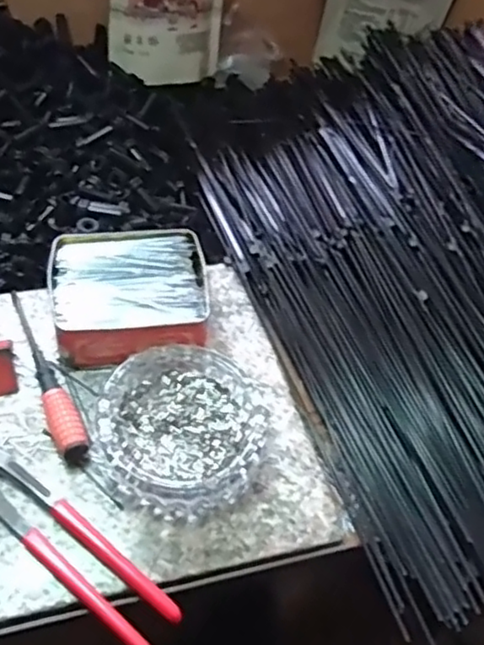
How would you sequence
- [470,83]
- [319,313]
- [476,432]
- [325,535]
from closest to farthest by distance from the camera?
[325,535] < [476,432] < [319,313] < [470,83]

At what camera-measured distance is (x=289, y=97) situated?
719 mm

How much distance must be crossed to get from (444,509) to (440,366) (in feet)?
0.377

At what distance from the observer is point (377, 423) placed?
0.524 meters

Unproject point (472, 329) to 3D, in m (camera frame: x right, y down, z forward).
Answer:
(0.191, 0.005, 0.557)

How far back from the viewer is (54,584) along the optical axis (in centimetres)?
41.5

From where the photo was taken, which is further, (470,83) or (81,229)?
(470,83)

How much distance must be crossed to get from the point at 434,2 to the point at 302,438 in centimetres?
56.2

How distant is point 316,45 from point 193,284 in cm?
47.5

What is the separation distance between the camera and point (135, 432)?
0.475m

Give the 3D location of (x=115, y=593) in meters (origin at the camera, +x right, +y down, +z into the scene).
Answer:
(-0.082, 0.174, 0.419)

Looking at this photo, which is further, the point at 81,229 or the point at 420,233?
the point at 420,233

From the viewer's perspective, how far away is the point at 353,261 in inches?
23.41

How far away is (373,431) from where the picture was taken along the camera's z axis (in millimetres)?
520

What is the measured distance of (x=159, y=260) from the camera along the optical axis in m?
0.548

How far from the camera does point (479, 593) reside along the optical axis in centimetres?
45.0

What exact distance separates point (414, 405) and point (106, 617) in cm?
27.9

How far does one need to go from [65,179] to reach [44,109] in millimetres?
133

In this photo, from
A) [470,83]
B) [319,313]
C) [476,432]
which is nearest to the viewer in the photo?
[476,432]

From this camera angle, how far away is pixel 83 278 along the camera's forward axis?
0.530m

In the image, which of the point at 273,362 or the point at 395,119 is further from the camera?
the point at 395,119

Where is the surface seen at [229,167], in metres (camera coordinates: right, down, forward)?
(-0.013, -0.160, 0.669)

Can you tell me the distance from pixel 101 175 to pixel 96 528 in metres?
0.319
